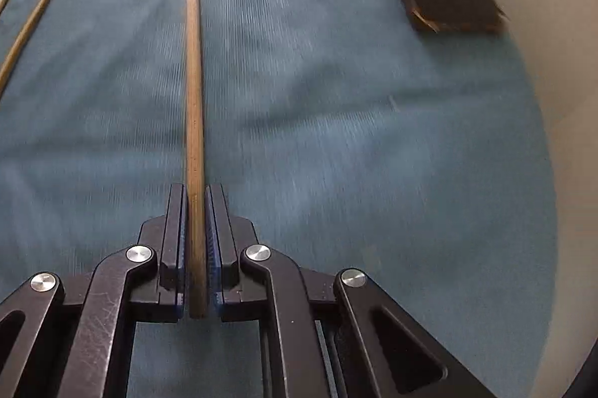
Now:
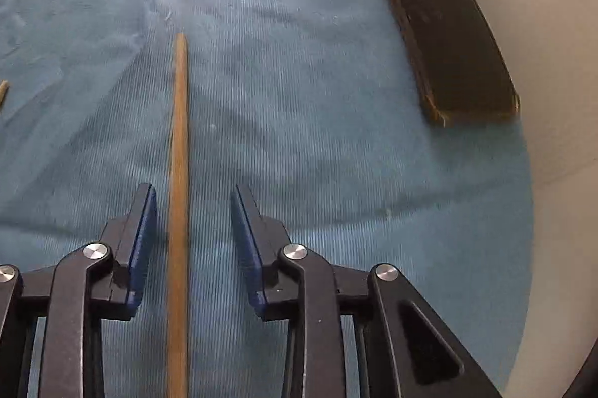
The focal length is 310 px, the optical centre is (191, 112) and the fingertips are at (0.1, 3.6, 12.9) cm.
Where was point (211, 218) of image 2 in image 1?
[230, 110]
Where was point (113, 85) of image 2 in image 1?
[140, 25]
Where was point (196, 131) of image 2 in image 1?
[212, 47]
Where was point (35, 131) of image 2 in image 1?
[69, 71]
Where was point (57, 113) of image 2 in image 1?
[89, 54]
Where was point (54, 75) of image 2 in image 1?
[85, 26]
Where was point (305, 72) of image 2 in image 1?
[304, 1]
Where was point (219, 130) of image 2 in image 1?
[232, 45]
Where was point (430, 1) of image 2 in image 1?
out of view
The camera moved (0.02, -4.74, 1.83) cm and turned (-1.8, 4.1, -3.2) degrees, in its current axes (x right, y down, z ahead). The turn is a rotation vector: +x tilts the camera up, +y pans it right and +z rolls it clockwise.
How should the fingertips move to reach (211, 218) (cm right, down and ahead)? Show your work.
Match in image 1: (230, 110)
Lens distortion: small
Without the rotation = (230, 110) rotated by (1.8, -4.1, 3.2) degrees = (208, 102)
Parallax in y = 102 - 218 = -116 px
Pixels from centre = 102 - 112 = -10 px
Depth = (focal length × move down - pixels from centre × move ahead) / parallax = (310 × (-4.74) - (-10) × 1.83) / (-116) = (-1469.4 - (-18.3)) / (-116) = -1451.1 / (-116) = 12.5 cm
Right of the camera ≈ 0.9 cm
Down from the camera ≈ 4.4 cm
Offset = (right, down, depth) - fingertips = (0.9, 4.4, 12.5) - (0.1, 3.6, 12.9) = (0.8, 0.8, -0.4) cm
Between the fingers? yes
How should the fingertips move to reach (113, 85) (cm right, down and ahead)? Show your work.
Match in image 1: (140, 25)
Lens distortion: small
Without the rotation = (140, 25) rotated by (1.8, -4.1, 3.2) degrees = (122, 10)
Parallax in y = 10 - 85 = -75 px
Pixels from centre = 10 - 112 = -102 px
Depth = (focal length × move down - pixels from centre × move ahead) / parallax = (310 × (-4.74) - (-102) × 1.83) / (-75) = (-1469.4 - (-186.66)) / (-75) = -1282.74 / (-75) = 17.1 cm
Right of the camera = (x - centre x) × depth / focal length = (113 - 191) × 17.1 / 310 = -4.3 cm
Down from the camera = (y - centre y) × depth / focal length = (85 - 112) × 17.1 / 310 = -1.5 cm
Offset = (right, down, depth) - fingertips = (-4.3, -1.5, 17.1) - (0.1, 3.6, 12.9) = (-4.4, -5.1, 4.2) cm
Between the fingers? no
